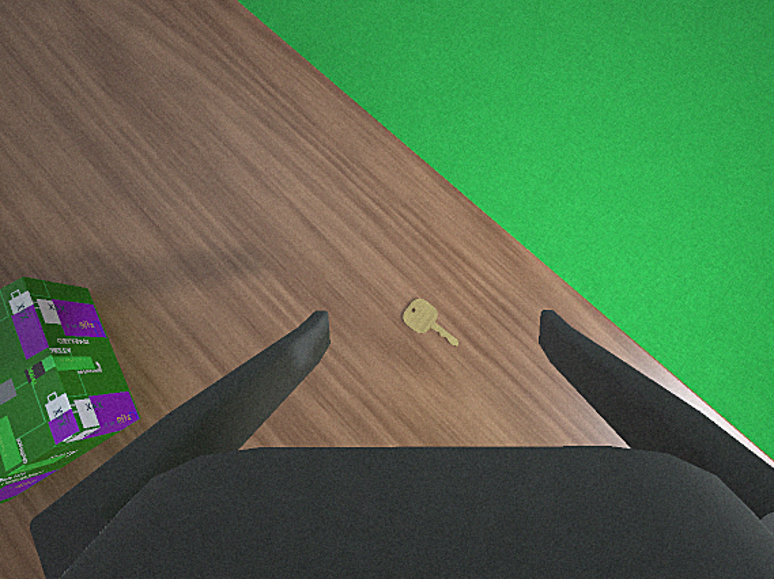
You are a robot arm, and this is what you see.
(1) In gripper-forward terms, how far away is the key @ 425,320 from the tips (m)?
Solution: Approx. 0.166 metres.
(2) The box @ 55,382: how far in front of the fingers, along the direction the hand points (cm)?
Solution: About 9.8 centimetres along the axis.
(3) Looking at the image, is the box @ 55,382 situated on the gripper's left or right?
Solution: That's left.
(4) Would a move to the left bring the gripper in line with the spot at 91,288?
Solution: yes
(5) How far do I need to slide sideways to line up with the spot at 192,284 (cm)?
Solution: That's 22.8 centimetres left.
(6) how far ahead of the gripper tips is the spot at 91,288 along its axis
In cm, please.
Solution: The spot at 91,288 is 18.8 centimetres ahead.
